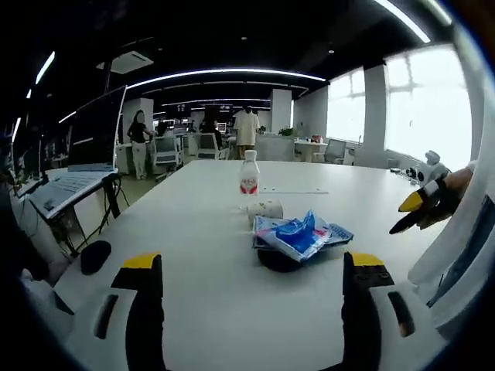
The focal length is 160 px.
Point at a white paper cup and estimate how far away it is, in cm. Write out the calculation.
Pixel: (268, 209)
Endpoints: (247, 215), (281, 207)
Size in the image = sqrt((281 - 247)**2 + (215 - 207)**2) = 35 px
Actual size ~ 8.1 cm
Distance = focal length * actual size / size in the image = 160 * 8.1 / 35 = 37.0 cm
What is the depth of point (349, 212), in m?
0.469
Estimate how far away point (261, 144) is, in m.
1.810
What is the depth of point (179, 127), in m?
3.340
